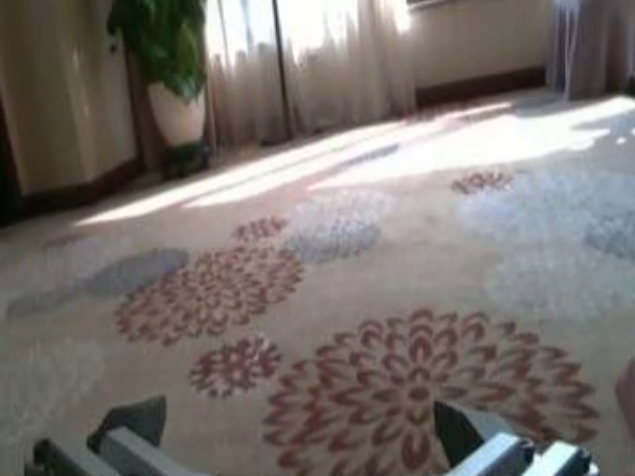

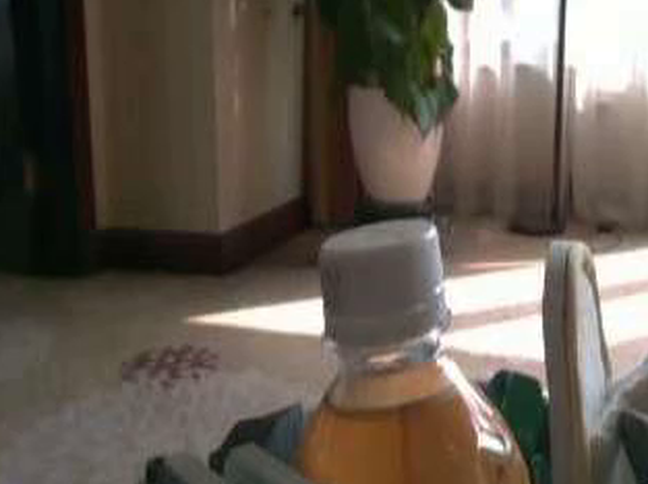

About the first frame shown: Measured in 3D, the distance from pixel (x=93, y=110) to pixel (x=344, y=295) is 7 ft.
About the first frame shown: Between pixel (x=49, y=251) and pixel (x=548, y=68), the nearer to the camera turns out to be pixel (x=49, y=251).
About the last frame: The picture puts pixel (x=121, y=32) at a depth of 7 ft.
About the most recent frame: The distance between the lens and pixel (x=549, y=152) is 8 ft.
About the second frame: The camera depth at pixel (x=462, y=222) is 8 ft.
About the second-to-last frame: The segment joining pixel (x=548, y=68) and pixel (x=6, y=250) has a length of 10 ft.
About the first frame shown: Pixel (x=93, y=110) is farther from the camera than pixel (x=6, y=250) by 2 ft.
